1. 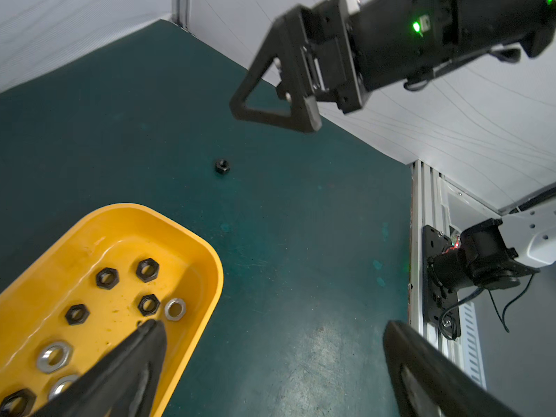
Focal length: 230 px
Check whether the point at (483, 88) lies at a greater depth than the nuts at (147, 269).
Yes
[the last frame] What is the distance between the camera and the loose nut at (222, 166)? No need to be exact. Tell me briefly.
Roughly 16 in from the viewpoint.
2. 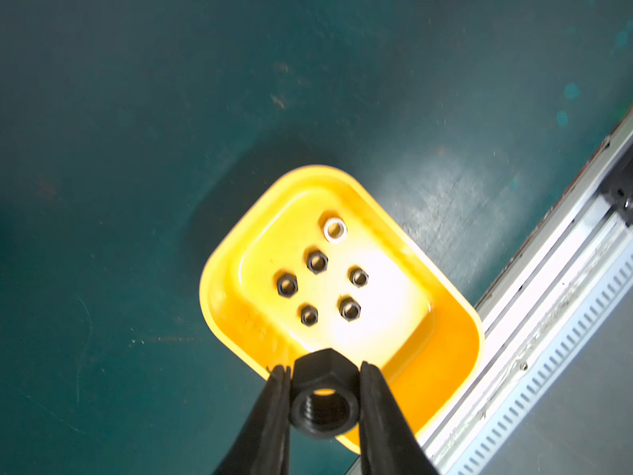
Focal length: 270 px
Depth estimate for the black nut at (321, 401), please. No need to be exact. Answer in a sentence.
I'd estimate 4 in.
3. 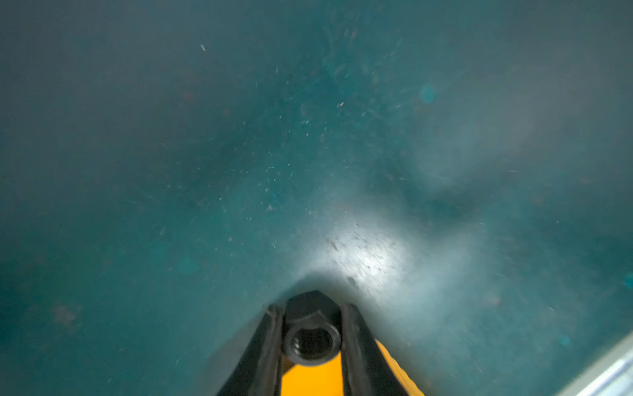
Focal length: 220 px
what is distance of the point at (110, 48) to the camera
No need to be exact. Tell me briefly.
6 in or so.
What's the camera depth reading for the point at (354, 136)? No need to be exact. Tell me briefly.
Close to 7 in.
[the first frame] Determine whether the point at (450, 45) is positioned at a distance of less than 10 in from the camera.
Yes
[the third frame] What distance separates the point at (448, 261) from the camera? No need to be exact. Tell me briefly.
Roughly 8 in from the viewpoint.
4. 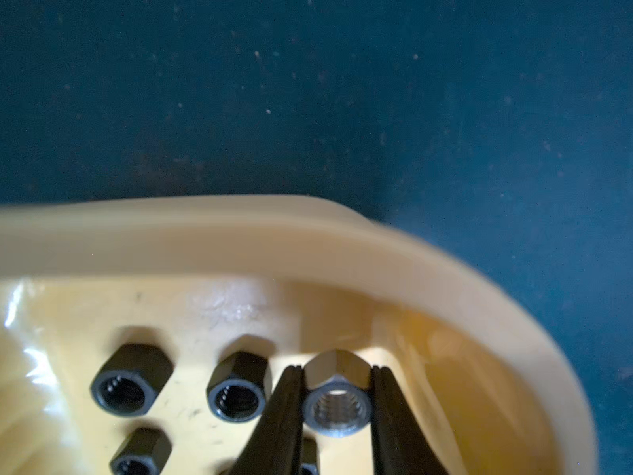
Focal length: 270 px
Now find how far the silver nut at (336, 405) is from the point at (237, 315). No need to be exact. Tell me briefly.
Roughly 2 in in a straight line.
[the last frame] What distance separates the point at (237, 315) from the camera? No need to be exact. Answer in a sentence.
I'd estimate 4 in.
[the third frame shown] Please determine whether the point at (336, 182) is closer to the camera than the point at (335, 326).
No
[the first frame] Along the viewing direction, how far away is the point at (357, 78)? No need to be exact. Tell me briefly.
6 in from the camera.
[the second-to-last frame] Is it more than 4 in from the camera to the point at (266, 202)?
Yes
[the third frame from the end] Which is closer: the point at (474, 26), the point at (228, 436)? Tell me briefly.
Should be the point at (474, 26).
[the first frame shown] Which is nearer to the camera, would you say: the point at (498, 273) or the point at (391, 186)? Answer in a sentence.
The point at (498, 273) is nearer the lens.
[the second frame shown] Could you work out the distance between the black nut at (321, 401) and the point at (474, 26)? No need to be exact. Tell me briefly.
About 13 in, straight-line.
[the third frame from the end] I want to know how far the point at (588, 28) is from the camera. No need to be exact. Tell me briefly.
About 10 in from the camera.
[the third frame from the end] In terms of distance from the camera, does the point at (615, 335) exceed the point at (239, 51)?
Yes
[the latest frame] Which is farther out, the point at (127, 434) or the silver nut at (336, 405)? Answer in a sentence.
My answer is the point at (127, 434).
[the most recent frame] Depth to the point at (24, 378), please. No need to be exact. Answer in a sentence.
The camera is 4 in from the point at (24, 378).
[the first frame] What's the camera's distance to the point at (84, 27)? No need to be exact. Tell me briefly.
Looks like 16 in.
